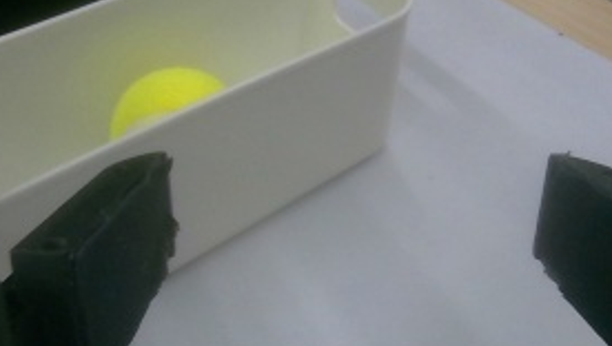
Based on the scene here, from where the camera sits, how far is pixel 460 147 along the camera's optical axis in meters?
0.28

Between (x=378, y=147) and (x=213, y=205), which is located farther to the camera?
(x=378, y=147)

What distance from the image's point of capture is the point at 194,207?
208mm

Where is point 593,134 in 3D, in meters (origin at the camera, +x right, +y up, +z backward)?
(0.168, 0.023, -0.278)

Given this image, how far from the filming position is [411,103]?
0.986 ft

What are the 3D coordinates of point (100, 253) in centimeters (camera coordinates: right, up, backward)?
(-2.9, -1.1, -6.9)

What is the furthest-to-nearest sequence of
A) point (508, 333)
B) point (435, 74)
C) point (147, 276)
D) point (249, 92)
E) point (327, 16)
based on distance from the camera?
point (435, 74) → point (327, 16) → point (508, 333) → point (249, 92) → point (147, 276)

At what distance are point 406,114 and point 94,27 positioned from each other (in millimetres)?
179

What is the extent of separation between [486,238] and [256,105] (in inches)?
5.30

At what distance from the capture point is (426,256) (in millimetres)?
235

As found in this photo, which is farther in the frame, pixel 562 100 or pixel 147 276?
pixel 562 100

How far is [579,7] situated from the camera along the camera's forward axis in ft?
1.30

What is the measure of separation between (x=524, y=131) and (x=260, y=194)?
16.3 centimetres

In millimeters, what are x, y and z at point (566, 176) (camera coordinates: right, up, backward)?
(47, -1, -87)

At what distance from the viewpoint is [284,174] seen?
9.07 inches

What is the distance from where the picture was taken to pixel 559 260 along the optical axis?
0.09 metres

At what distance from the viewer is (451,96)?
0.30 metres

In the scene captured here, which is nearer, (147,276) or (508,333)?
(147,276)

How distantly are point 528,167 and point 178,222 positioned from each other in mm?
188

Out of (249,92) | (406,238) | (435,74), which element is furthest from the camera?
(435,74)

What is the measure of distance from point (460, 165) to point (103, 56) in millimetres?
195

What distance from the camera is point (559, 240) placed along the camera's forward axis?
0.09 m

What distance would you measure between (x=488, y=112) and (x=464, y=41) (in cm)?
7.2
